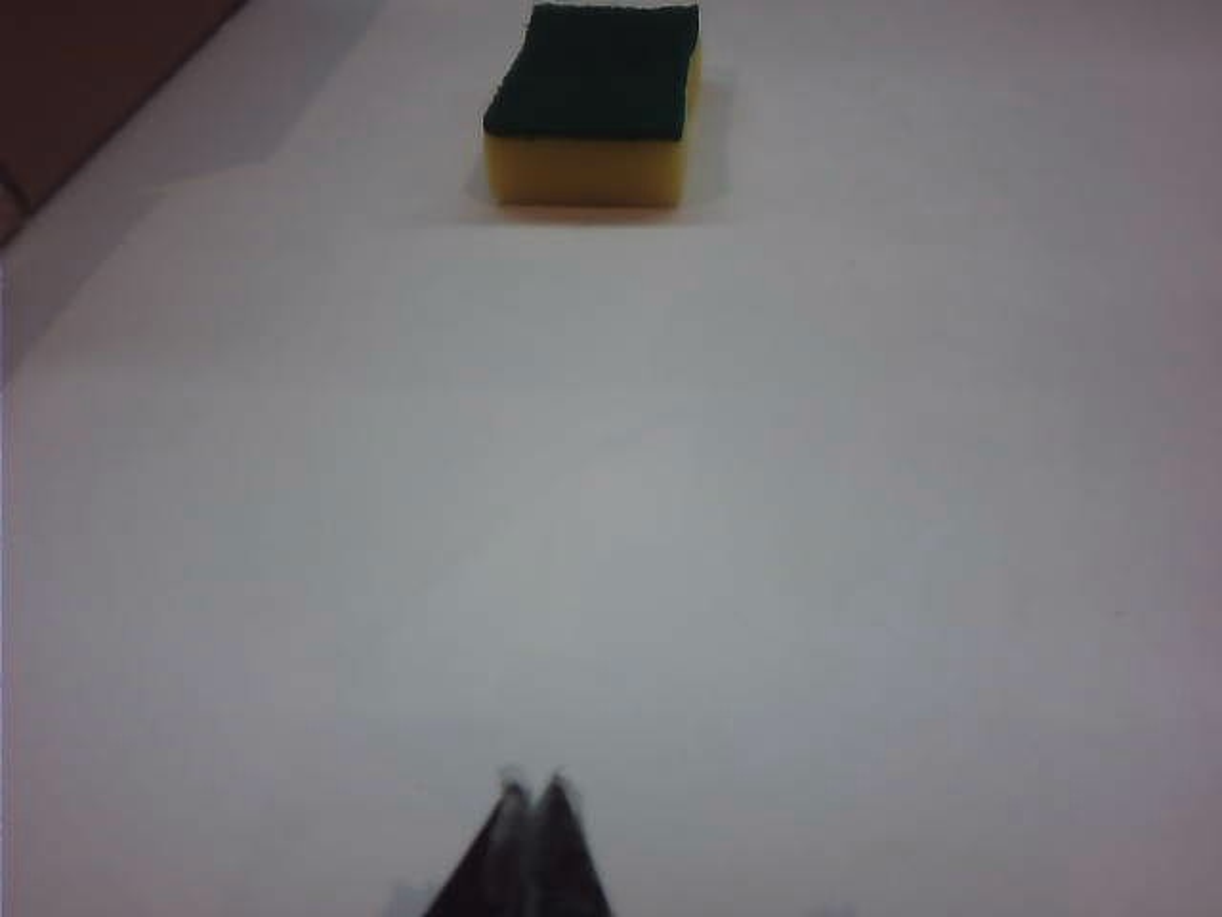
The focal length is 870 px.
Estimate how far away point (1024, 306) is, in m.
0.27
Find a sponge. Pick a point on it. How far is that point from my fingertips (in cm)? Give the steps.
Where the fingertips would meet: pixel (540, 794), depth ≈ 9.6 cm
Sponge: pixel (587, 113), depth ≈ 30.5 cm
Forward = object depth − fingertip depth = 30.5 − 9.6 = 20.9 cm
Right of the fingertips ≈ -0.3 cm
Down from the fingertips ≈ -15.7 cm
Straight-line distance = √(forward² + right² + down²) = √(20.9² + (-0.3)² + (-15.7)²) = 26.1 cm
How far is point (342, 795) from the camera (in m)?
0.17
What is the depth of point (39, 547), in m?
0.22
